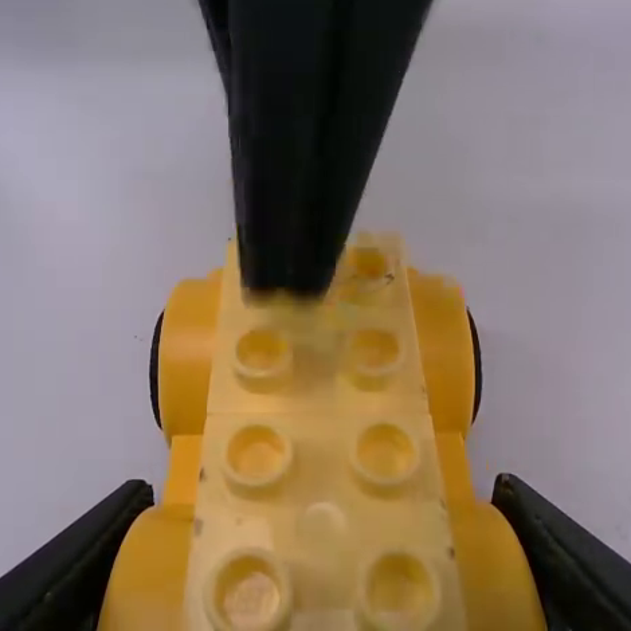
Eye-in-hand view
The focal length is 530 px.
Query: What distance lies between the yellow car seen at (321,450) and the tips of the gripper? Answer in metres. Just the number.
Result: 0.030
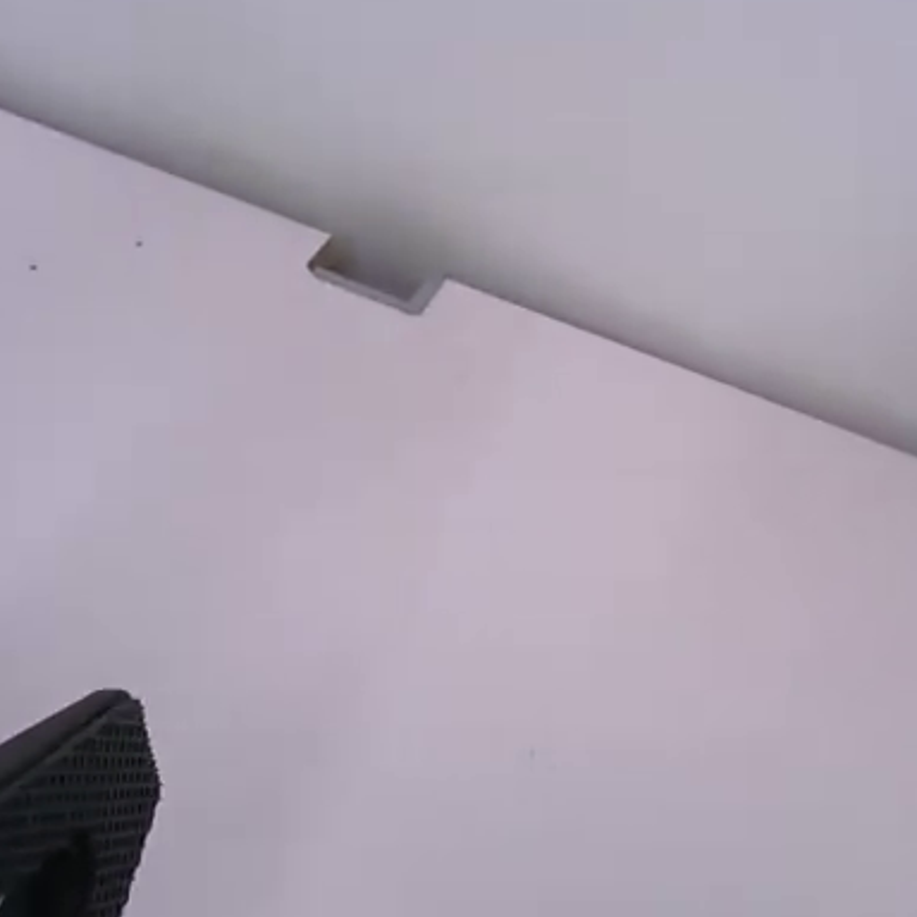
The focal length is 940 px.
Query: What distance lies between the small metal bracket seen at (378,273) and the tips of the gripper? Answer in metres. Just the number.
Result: 0.433
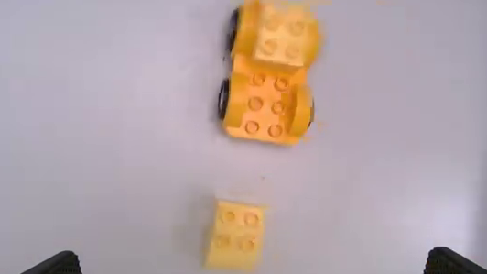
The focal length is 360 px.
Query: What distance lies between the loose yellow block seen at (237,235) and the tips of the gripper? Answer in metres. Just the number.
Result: 0.140
